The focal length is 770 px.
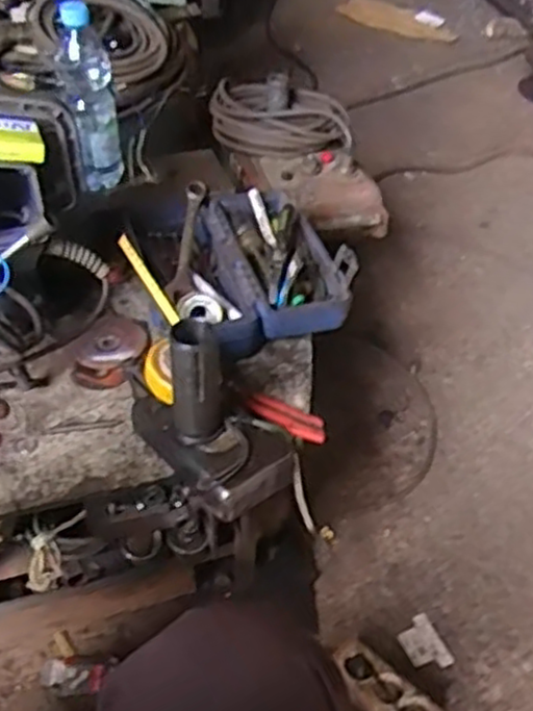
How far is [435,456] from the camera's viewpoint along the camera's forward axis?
1.202 meters

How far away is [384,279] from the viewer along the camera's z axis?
152.1cm

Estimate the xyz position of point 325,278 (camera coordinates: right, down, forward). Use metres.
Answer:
(0.076, -0.097, 0.973)

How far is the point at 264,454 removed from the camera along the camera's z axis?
775mm

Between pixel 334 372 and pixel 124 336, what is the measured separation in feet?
1.658

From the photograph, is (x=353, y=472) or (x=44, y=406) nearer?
(x=44, y=406)

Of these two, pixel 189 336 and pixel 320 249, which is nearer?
pixel 189 336

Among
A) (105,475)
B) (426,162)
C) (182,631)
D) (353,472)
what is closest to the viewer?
(182,631)

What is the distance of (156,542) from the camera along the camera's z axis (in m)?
0.949

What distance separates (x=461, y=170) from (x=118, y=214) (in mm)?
1113

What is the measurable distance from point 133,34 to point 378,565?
898mm

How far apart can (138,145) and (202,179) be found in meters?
0.101

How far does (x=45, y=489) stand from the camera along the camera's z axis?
79.9 cm

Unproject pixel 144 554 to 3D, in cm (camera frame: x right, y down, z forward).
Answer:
(-14.9, 24.6, 95.2)

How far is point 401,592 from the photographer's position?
41.06 inches

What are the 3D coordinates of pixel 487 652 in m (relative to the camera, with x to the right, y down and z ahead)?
(0.292, 0.390, 0.981)

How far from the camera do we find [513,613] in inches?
40.06

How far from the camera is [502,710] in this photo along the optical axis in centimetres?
92.6

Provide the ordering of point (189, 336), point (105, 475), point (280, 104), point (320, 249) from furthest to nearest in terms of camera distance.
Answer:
point (280, 104) → point (320, 249) → point (105, 475) → point (189, 336)

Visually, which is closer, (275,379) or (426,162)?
(275,379)

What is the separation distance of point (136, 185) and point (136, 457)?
0.417 m

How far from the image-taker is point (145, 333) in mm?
957

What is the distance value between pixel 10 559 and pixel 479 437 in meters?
0.725
